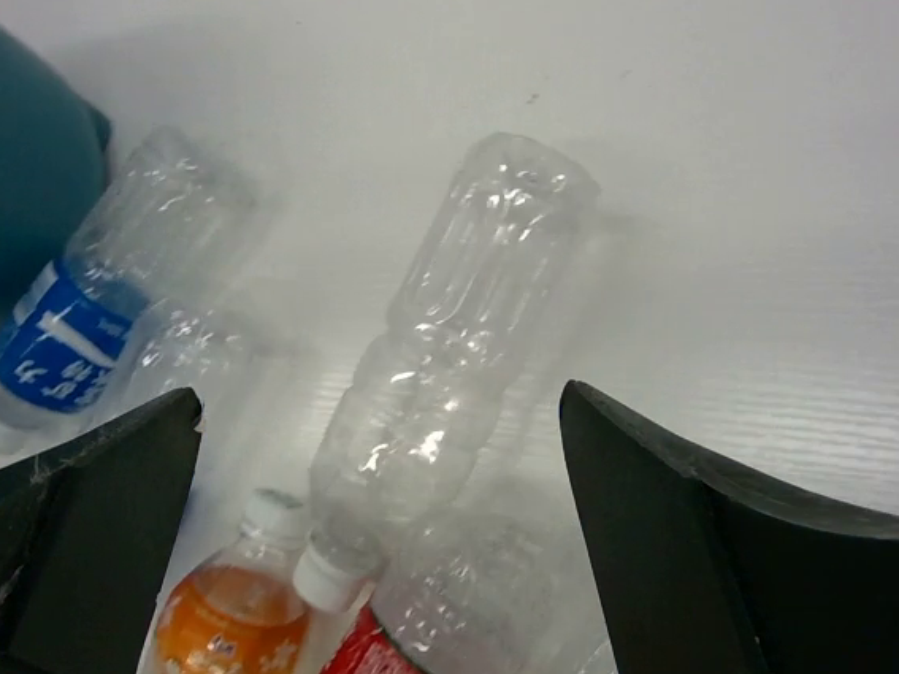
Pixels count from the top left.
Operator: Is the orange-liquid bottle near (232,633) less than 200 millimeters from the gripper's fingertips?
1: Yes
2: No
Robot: 1
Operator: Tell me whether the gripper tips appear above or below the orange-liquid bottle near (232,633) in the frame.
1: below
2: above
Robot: 2
